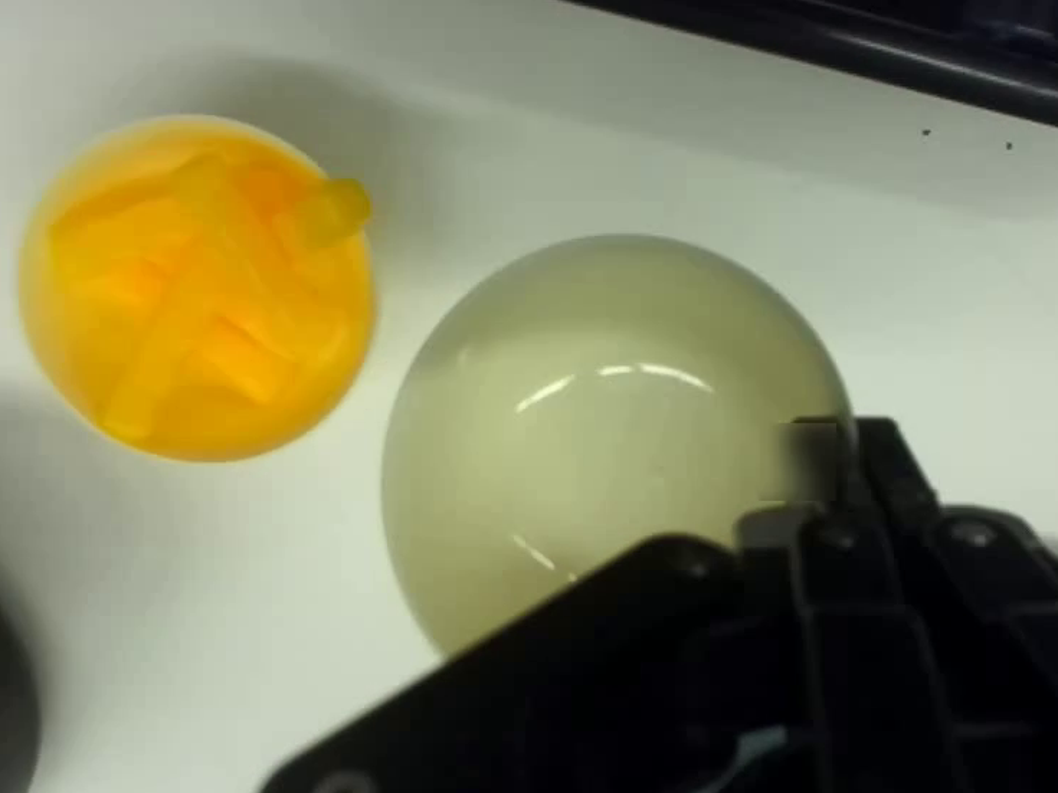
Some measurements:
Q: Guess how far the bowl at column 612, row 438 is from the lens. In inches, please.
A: 8.3 in.
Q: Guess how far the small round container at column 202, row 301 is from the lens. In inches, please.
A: 9.8 in.
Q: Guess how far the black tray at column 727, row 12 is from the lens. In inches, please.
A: 9.7 in.
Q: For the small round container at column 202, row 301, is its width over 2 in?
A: Yes.
